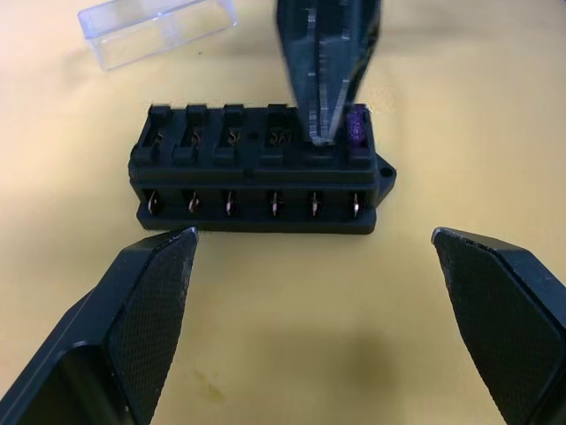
Estimate depth: the purple fuse near 357,127.
(1) 7.4 centimetres
(2) 33.1 centimetres
(3) 20.1 centimetres
(4) 12.2 centimetres

(4) 12.2 centimetres

The surface at 269,358: more than 6 centimetres from the lens or not?
(1) Yes
(2) No

(1) Yes

quick q: the surface at 172,193 farther from cam than the surface at 317,27?
(1) Yes
(2) No

(1) Yes

